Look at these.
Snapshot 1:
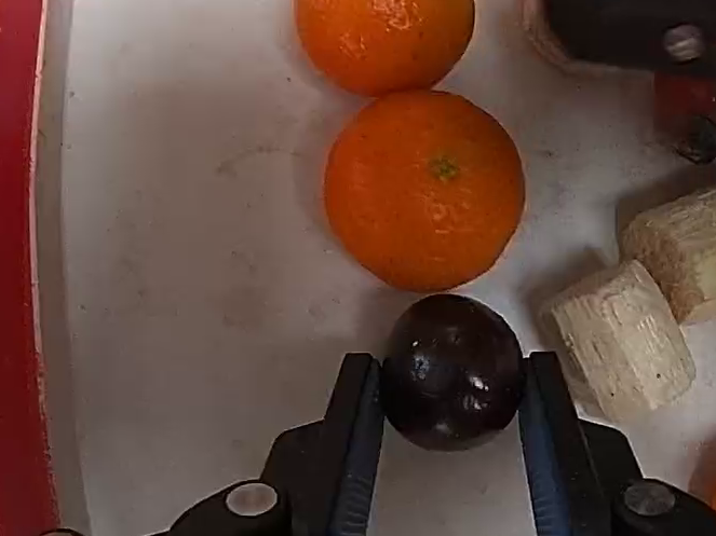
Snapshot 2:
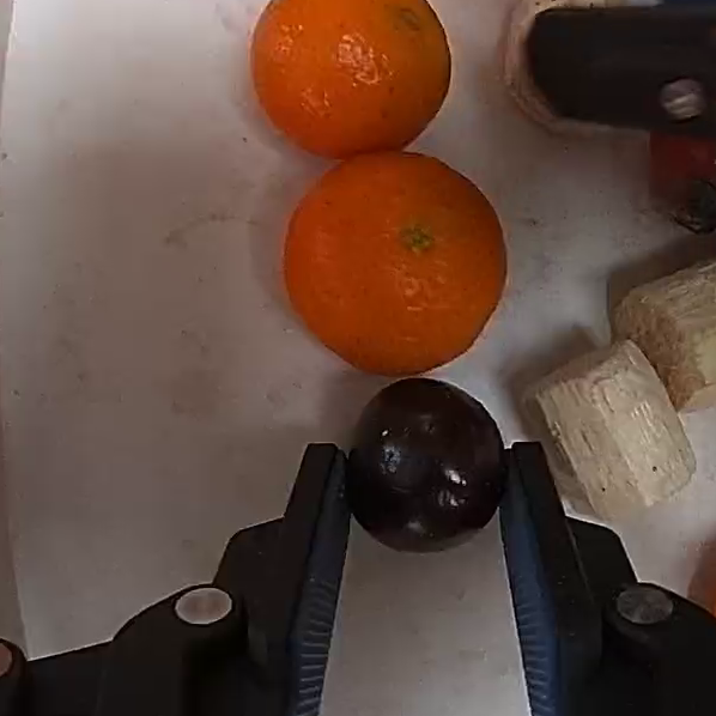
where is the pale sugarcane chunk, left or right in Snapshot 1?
right
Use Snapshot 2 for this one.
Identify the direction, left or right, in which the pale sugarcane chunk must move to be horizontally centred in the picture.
left
